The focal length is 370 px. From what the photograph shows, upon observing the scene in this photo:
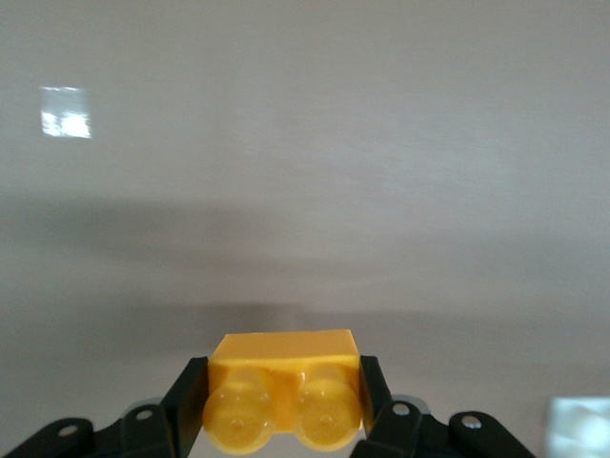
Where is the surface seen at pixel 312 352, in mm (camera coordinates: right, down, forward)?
(2, 50, 153)

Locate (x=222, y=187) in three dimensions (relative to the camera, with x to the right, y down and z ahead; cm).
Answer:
(-5.6, -3.0, 24.0)

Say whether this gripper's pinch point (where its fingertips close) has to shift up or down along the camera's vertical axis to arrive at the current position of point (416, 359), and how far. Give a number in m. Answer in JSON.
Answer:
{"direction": "down", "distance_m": 0.030}

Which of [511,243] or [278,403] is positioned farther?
[511,243]

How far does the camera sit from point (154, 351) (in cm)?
24.8

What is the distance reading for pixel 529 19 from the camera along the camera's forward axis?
248mm

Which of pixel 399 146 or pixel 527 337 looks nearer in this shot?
pixel 399 146

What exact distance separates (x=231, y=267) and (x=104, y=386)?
0.118 meters

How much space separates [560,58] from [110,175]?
0.313 m

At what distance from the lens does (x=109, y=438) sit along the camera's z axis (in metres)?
0.108

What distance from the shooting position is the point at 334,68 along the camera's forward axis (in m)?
0.239

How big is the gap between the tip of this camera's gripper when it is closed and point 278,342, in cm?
1.4

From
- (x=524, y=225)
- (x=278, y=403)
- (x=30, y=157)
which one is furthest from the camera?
(x=524, y=225)

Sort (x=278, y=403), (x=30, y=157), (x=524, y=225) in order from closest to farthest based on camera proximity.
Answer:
(x=278, y=403), (x=30, y=157), (x=524, y=225)

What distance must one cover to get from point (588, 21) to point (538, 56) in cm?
4.2

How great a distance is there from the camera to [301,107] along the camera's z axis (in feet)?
0.786

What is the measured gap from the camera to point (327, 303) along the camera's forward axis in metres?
0.257

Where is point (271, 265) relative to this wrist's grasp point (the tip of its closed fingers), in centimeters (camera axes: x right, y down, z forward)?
(-1.5, -4.0, 8.6)

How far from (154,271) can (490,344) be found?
246 millimetres

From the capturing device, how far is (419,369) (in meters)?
0.271

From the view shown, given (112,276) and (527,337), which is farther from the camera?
(527,337)

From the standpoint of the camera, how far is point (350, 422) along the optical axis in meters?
0.133

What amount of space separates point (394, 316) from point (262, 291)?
0.095m

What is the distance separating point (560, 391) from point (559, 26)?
269 mm

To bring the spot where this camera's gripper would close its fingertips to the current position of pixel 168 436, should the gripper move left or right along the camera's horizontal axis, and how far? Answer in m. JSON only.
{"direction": "left", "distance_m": 0.028}

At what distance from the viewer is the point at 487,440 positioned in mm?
96

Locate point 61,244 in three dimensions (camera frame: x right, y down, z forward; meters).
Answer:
(-0.157, 0.007, 0.234)
